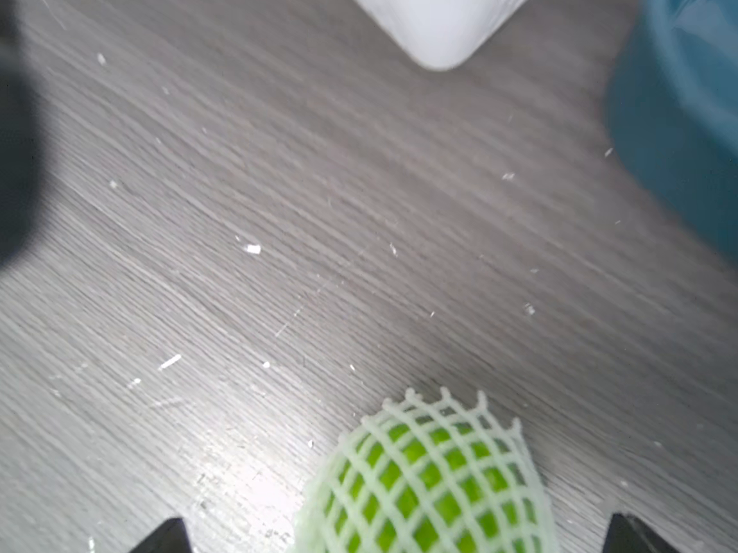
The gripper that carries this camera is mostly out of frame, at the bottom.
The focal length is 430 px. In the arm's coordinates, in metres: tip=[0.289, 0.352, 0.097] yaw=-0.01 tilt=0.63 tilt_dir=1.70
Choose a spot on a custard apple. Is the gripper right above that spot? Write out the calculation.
Custard apple: at (434, 528)
Spot straight below the gripper: (420, 499)
Gap right in the image: about 0.004 m
Gap up in the image: about -0.006 m
Image right, in the arm's axes = (cos(yaw), sin(yaw)) = (cos(-0.01), sin(-0.01)) = (1.000, -0.010)
Image up, in the arm's axes = (-sin(yaw), cos(yaw)) = (0.010, 1.000)
Move = gap right * image right + gap up * image up = 0.004 * (1.000, -0.010) + (-0.006) * (0.010, 1.000) = (0.004, -0.006) m
Goal = tip + move = (0.289, 0.352) + (0.004, -0.006) = (0.293, 0.346) m
Distance to move = sqrt(0.004^2 + (-0.006)^2) = 0.007 m
Lined up (within 0.02 m)? 0.007 < 0.02, so yes
